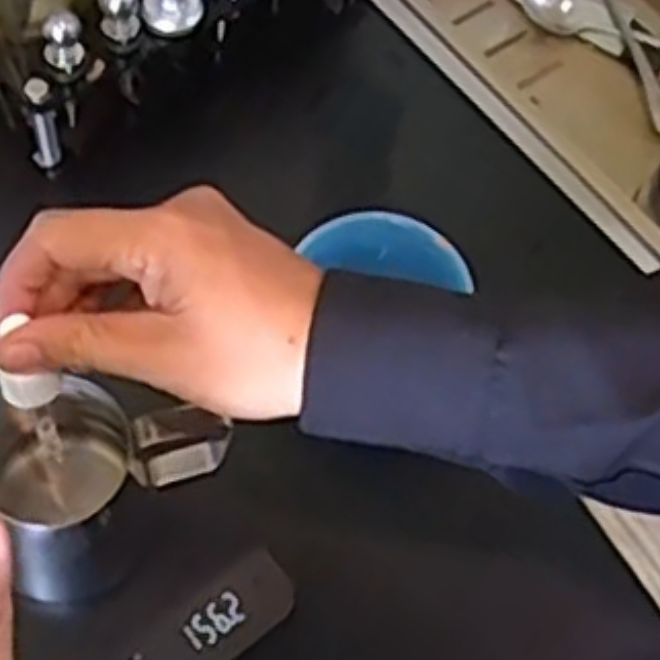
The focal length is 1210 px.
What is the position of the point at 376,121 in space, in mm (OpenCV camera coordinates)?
(29, -131, 755)

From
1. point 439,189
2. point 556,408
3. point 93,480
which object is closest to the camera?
point 556,408

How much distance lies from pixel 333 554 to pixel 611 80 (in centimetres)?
40.5

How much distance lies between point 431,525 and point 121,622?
15.9cm

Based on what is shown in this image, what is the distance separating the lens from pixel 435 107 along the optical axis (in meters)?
0.75

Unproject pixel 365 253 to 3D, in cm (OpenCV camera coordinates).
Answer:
(1.8, -3.9, 61.4)

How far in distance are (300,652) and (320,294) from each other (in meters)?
0.21

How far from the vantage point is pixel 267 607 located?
56.6 cm

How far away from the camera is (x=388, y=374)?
422 millimetres

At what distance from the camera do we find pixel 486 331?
1.372ft

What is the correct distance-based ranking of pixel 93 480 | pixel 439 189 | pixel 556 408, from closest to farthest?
1. pixel 556 408
2. pixel 93 480
3. pixel 439 189

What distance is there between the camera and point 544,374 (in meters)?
0.41

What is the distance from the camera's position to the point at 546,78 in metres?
0.82

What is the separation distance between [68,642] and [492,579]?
20.7cm

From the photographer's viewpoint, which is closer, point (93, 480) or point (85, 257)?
point (85, 257)

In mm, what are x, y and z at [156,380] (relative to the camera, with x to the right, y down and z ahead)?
(-63, 18, 442)

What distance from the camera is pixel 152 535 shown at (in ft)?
1.93

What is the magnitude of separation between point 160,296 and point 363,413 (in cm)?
8.4

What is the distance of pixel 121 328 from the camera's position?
1.440 feet

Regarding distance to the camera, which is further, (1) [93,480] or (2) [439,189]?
(2) [439,189]

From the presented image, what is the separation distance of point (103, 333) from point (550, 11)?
50.2 centimetres

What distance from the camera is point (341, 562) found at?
602 mm

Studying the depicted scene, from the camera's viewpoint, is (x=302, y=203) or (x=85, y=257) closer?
(x=85, y=257)
